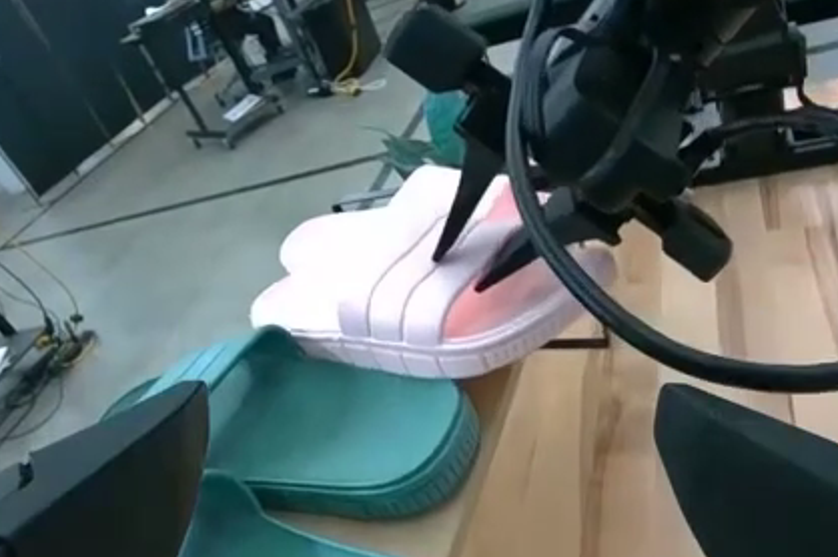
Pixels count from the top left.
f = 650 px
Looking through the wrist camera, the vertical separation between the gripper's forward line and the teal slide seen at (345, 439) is 0.13 m down.
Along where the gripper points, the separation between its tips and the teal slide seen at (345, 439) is 0.20 m.
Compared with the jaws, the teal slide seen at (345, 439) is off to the left.
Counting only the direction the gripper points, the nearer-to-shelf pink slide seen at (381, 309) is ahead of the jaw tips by 0.24 m.
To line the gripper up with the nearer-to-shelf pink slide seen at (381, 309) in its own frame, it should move 0.01 m left and 0.08 m down.
